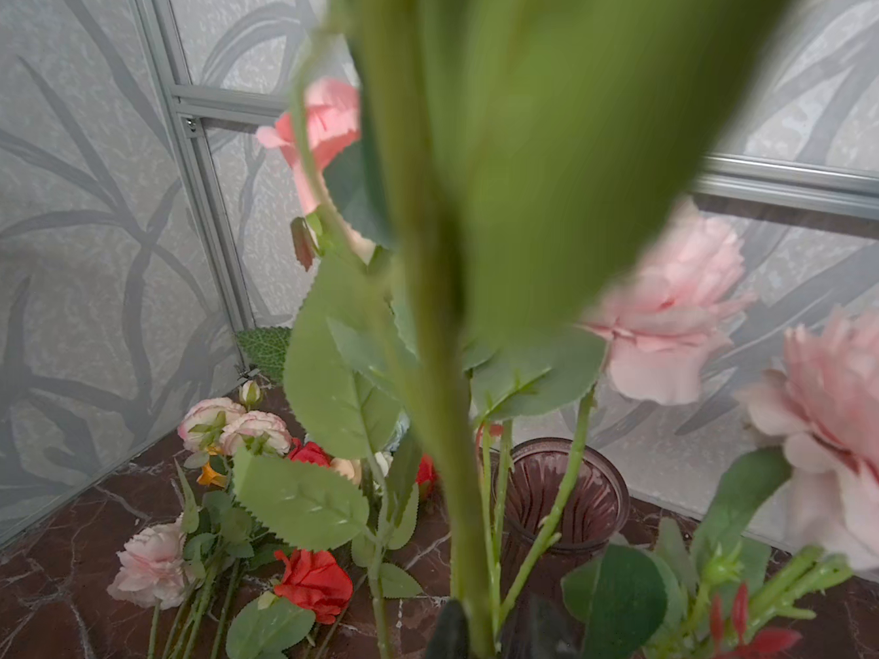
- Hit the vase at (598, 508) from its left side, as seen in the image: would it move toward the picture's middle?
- No
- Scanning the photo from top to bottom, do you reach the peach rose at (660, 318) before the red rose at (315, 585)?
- Yes
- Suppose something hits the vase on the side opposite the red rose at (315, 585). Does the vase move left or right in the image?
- Left
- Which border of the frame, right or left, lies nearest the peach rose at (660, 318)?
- Right
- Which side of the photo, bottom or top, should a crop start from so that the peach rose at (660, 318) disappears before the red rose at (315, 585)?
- Top
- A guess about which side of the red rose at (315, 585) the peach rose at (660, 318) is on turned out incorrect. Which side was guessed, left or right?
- Left
